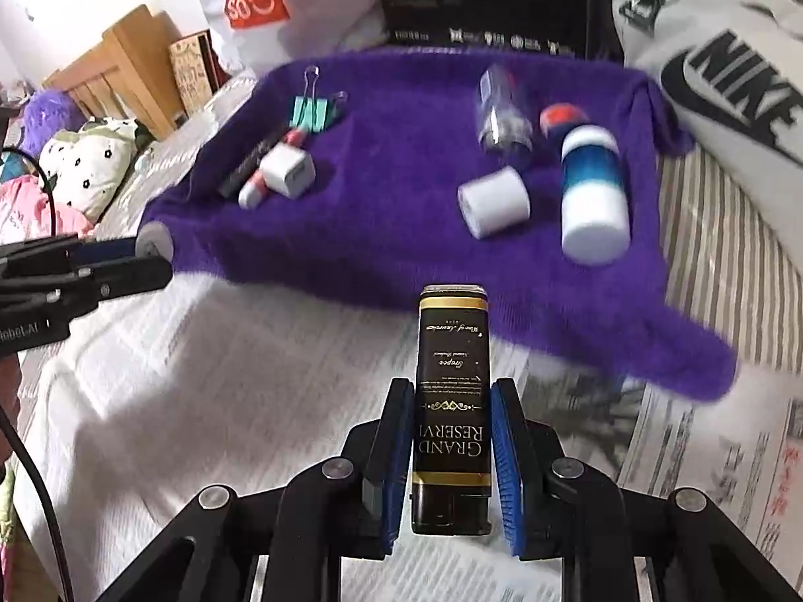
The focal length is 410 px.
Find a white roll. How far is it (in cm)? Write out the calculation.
Position in the image: (493, 202)
Opposite edges: (484, 177), (504, 228)
Apparent span = √((504 - 484)² + (228 - 177)²) = 55 px
Actual span ≈ 2.9 cm
Depth = focal length × actual span / apparent span = 410 × 2.9 / 55 = 21.6 cm
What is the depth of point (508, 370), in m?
0.187
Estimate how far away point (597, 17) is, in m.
0.274
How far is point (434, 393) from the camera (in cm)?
11.4
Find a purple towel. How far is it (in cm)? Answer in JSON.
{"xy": [379, 229], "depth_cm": 23.8}
